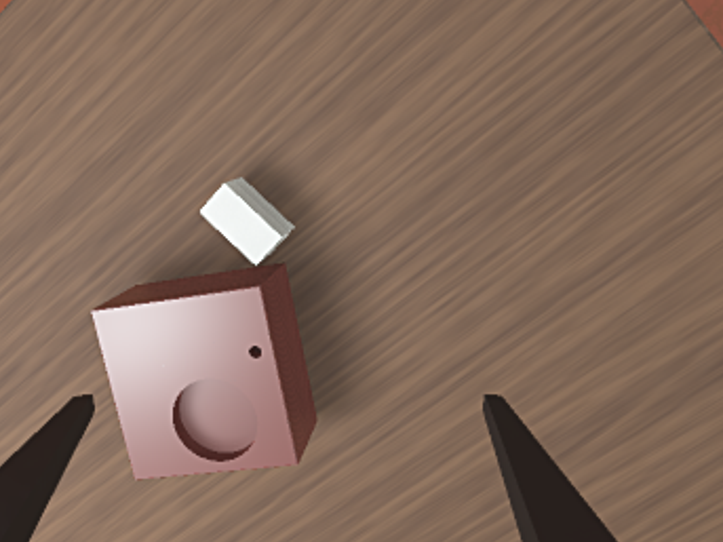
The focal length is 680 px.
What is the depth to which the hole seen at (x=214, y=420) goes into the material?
8 mm
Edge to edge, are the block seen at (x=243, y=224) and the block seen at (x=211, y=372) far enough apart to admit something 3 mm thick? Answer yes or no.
yes
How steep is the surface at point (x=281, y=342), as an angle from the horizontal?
89°
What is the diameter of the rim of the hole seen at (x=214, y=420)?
40 mm
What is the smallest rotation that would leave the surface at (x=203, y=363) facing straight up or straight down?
0°
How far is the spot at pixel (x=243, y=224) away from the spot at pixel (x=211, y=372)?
67 mm
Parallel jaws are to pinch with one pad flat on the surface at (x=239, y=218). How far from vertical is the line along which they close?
1°
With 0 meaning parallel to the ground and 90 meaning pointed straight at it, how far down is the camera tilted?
74°
